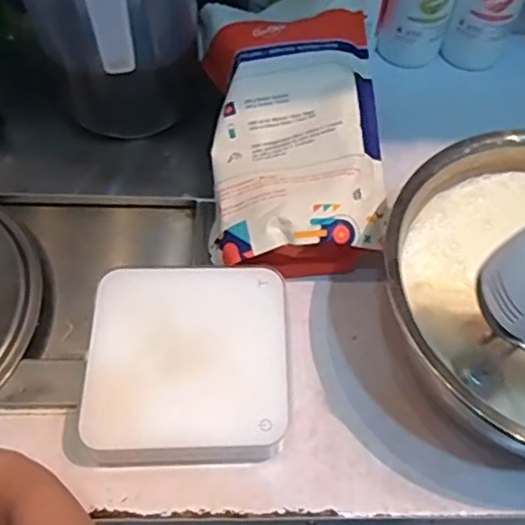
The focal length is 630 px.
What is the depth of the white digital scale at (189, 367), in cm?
51.3
